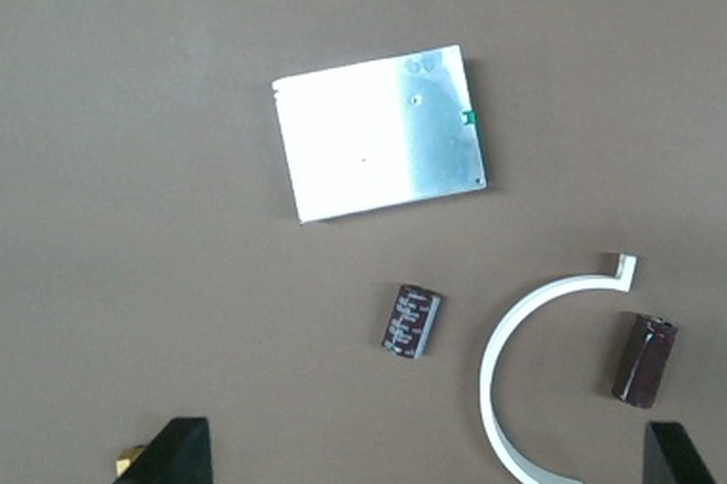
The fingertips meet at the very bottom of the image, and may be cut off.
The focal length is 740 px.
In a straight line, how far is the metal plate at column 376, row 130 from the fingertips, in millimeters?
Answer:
About 353 mm.
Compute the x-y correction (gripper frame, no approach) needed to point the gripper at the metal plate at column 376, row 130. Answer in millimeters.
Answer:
55 mm to the left and 68 mm up.
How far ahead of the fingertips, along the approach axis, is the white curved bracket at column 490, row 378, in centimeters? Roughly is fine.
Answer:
About 35 cm.
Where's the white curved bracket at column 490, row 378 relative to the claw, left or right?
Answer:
Right.
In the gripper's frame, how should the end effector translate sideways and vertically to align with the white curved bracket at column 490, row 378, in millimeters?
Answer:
22 mm to the right and 106 mm down.
